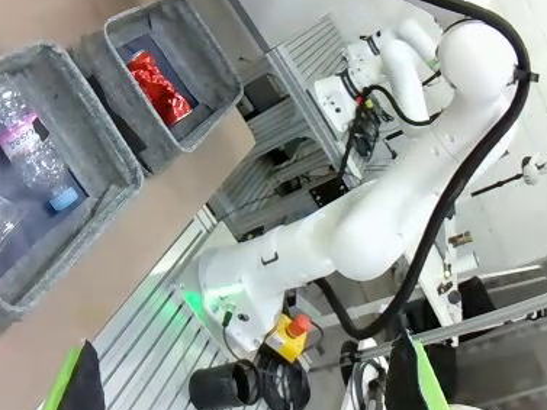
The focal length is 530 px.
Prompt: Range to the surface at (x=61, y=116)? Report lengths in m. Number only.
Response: 0.626

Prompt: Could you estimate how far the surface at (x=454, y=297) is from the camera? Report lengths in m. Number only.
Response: 2.337

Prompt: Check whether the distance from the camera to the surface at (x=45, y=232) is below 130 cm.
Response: yes

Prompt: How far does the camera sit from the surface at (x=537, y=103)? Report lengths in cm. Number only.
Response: 324.8

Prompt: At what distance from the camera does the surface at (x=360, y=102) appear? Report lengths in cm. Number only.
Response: 196.8

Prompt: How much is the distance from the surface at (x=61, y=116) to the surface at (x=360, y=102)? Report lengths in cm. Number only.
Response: 149.7

